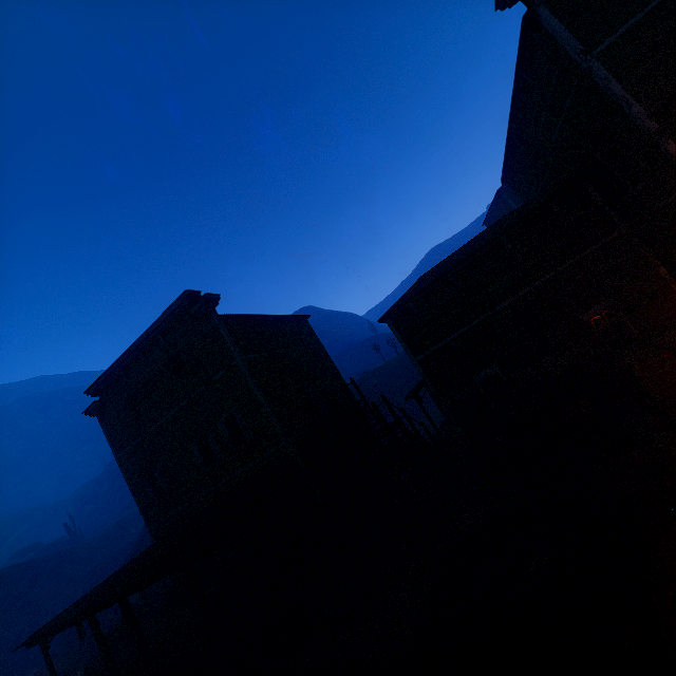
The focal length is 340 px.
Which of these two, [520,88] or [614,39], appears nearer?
[614,39]

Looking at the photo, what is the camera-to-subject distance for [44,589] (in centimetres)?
3772

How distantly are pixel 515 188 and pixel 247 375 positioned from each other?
17.9 meters

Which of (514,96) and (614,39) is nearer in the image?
(614,39)

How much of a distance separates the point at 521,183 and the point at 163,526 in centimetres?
2543

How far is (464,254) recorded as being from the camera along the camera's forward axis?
508 inches

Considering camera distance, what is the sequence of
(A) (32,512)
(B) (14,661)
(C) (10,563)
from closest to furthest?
(B) (14,661) < (C) (10,563) < (A) (32,512)

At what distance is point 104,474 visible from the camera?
235ft

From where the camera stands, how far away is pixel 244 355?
1472cm

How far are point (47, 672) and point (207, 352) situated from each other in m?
30.1

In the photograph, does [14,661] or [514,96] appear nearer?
[514,96]

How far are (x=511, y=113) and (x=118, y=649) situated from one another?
29.0m

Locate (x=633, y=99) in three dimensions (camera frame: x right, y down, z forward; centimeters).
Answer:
(710, -573, 812)

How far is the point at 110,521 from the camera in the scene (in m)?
62.3

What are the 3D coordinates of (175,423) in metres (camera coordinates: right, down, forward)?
(-7.70, 4.04, 16.05)

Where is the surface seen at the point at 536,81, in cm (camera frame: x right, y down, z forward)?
(638, -825, 1089)

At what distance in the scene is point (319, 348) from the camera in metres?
21.2

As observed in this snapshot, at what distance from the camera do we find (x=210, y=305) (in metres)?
14.7

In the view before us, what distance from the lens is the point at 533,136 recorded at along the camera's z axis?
43.9ft

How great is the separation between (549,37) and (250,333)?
14.4 meters

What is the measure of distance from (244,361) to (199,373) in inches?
99.8

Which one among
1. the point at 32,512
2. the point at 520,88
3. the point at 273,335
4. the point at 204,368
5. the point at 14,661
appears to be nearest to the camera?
the point at 520,88

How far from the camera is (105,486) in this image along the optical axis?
68500 mm
